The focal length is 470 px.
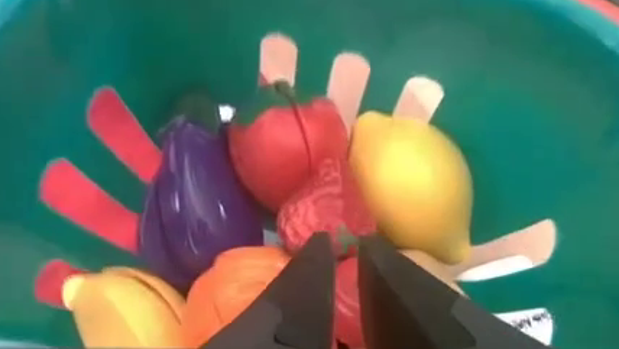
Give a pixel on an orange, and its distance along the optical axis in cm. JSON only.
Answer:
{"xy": [235, 290], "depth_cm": 11.9}

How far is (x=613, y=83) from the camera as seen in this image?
0.12 metres

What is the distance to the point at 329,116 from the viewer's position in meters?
0.16

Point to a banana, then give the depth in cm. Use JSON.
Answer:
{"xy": [122, 307], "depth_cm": 12.7}

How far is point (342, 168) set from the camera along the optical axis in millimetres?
148

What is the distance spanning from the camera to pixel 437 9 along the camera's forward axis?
0.15 m

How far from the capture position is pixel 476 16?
0.14m

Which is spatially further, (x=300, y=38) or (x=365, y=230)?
(x=300, y=38)

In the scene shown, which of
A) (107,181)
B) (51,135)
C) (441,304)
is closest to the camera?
(441,304)

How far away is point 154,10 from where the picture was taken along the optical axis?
144 mm

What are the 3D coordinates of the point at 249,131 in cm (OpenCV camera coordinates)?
(-2.0, -1.4, 15.3)

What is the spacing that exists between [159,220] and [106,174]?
2.2cm

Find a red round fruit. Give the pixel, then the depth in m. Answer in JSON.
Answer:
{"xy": [287, 146], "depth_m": 0.148}

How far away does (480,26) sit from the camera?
5.68 inches

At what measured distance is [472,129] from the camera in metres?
0.16

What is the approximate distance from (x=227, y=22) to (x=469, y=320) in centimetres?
12.8

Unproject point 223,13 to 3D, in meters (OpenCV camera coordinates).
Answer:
(-0.029, -0.054, 0.157)

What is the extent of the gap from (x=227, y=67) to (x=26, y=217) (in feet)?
0.27

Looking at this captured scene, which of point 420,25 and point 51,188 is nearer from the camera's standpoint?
point 51,188

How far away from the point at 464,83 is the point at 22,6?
128 millimetres

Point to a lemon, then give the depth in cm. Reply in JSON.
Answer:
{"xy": [412, 190], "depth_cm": 15.2}

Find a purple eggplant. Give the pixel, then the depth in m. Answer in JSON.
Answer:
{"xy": [194, 204], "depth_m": 0.144}
